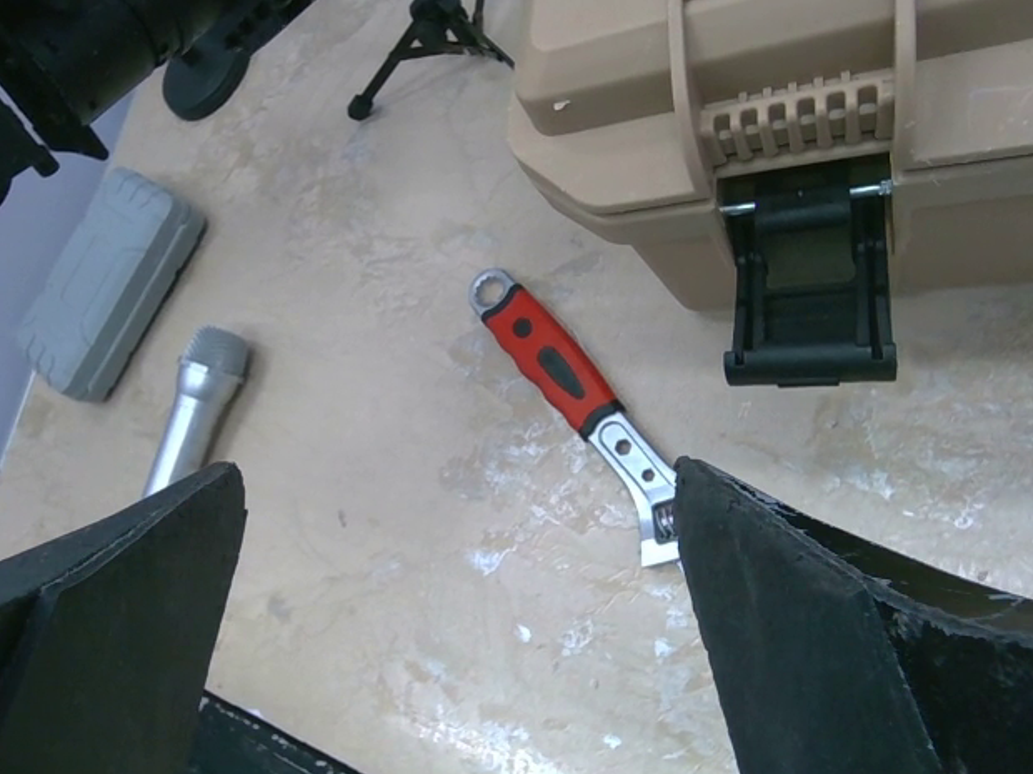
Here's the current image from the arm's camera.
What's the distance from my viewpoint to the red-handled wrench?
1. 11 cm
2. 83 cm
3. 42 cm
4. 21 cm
3
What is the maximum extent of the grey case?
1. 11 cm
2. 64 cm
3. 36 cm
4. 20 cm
4
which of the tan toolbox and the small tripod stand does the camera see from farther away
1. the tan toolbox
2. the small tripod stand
2
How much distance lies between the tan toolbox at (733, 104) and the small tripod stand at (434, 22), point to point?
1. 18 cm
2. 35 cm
2
